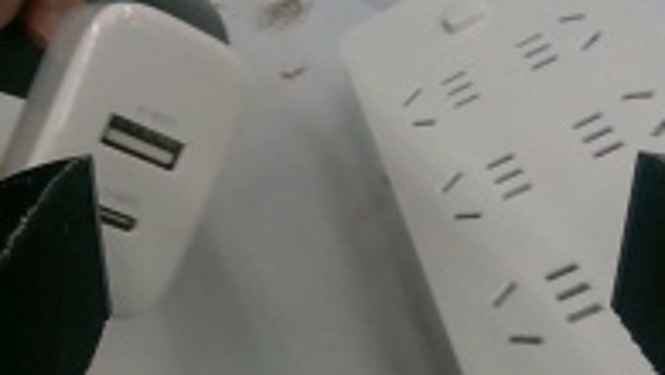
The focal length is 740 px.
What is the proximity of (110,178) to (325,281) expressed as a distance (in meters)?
0.136

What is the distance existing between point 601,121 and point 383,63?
83mm

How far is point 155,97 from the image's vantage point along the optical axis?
117mm

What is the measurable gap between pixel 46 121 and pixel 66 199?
0.026m

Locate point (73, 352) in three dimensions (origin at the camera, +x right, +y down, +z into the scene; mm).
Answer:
(-33, 21, 92)

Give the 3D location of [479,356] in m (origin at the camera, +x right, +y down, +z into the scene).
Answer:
(0.034, 0.039, 0.170)

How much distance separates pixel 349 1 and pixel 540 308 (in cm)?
21.7

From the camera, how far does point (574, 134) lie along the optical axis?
203 millimetres

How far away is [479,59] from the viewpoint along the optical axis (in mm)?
239

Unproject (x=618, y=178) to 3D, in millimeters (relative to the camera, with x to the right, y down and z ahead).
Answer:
(71, -2, 187)

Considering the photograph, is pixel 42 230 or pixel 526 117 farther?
pixel 526 117

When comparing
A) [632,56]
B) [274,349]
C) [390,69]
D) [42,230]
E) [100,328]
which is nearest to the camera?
[42,230]

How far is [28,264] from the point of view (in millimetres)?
83

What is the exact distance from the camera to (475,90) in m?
0.231

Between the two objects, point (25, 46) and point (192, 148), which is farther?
point (25, 46)

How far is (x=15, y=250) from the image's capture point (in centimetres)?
8.0

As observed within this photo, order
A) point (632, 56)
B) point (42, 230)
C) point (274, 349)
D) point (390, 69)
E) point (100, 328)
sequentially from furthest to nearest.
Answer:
point (390, 69), point (274, 349), point (632, 56), point (100, 328), point (42, 230)

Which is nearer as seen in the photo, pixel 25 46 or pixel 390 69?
pixel 25 46

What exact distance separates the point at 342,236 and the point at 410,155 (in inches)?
1.77

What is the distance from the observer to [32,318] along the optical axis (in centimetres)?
8.3

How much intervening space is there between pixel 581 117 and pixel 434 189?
0.143 feet

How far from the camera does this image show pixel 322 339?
230 millimetres

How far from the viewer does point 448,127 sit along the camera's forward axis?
225mm
